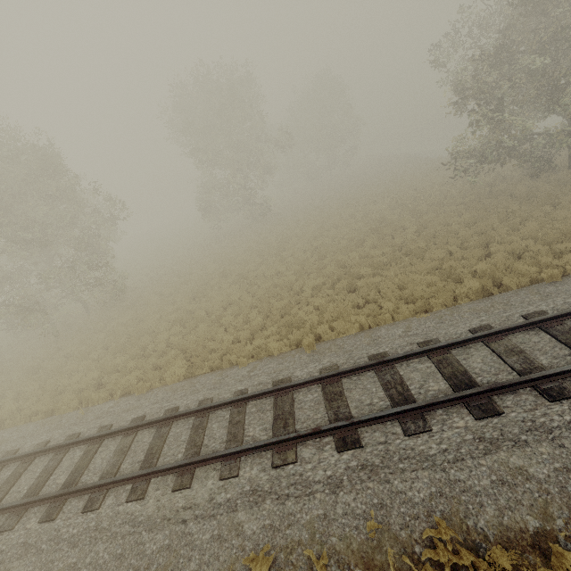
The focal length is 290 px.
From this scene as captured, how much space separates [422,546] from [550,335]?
557 cm

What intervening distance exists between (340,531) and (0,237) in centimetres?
1923

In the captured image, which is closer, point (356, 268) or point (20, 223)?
point (356, 268)

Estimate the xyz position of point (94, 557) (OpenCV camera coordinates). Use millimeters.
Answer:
(-3726, 5289, 5559)

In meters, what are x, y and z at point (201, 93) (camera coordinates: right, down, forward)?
(-7.87, -17.94, 26.64)

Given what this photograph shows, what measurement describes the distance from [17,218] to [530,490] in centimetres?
2214

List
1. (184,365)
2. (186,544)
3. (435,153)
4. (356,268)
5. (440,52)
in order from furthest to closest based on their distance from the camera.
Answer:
(435,153)
(440,52)
(356,268)
(184,365)
(186,544)

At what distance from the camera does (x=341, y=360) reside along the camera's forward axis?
8141 millimetres

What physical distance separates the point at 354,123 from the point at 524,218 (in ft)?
103

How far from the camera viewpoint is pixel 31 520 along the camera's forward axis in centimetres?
652

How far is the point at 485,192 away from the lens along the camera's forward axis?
18.4 meters

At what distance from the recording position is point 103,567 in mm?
5336

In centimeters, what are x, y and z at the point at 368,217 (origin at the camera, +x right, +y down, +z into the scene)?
(613, -501, 2097)

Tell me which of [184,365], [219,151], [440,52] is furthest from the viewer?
[219,151]

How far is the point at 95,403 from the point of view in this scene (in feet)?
34.3

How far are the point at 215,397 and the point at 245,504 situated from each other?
127 inches

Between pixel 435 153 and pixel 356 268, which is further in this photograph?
pixel 435 153

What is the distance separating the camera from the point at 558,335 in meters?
6.66

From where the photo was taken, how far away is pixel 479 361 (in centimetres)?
673

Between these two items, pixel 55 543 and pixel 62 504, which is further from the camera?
pixel 62 504

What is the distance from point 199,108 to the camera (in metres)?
26.7

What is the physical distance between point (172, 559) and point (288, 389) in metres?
3.92
